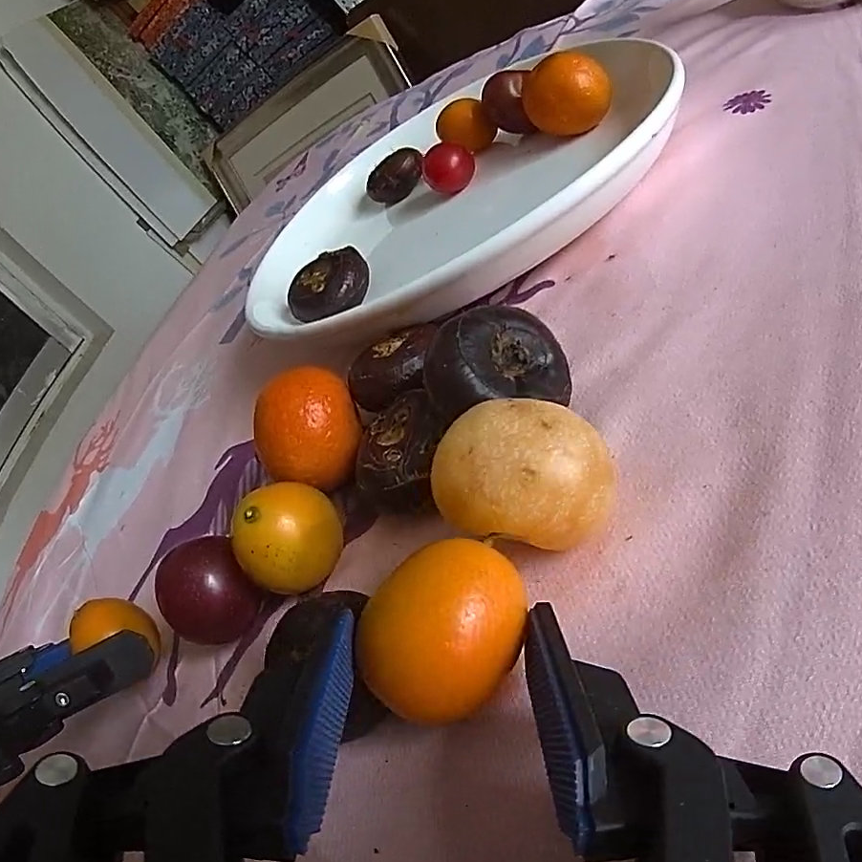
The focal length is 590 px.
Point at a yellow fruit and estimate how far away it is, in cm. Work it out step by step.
Position in the image: (286, 529)
Edges: (230, 538), (342, 538)
Span in pixels = 342 − 230 = 112 px
Physical span ≈ 3.5 cm
Depth = focal length × physical span ÷ span in pixels = 590 × 3.5 ÷ 112 = 18.4 cm
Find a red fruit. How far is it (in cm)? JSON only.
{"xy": [445, 167], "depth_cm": 28.1}
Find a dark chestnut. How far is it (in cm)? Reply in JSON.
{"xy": [334, 284], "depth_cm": 25.6}
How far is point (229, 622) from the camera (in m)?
0.186
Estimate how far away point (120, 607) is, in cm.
20.1
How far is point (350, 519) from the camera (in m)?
0.199
